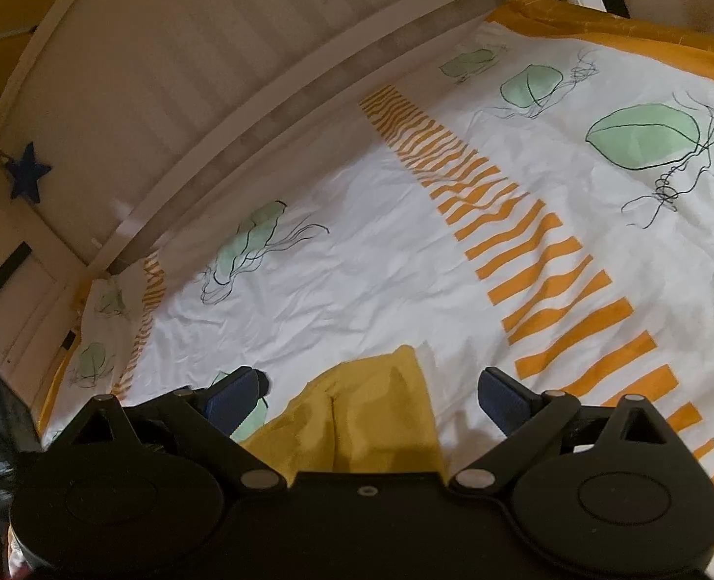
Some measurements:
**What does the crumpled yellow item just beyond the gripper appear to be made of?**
Fabric

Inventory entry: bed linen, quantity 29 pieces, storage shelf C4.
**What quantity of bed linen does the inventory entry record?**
The inventory entry records a quantity of 29 pieces.

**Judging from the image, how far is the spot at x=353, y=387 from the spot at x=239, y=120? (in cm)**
About 82.9 centimetres.

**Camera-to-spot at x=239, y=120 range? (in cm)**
About 86.0 centimetres.

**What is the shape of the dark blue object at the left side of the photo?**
The dark blue object is shaped like a star.

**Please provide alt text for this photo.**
A black robotic gripper faces a piece of yellow cloth on a white sheet decorated with orange stripes and pale green motifs.

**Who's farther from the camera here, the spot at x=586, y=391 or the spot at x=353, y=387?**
The spot at x=353, y=387.

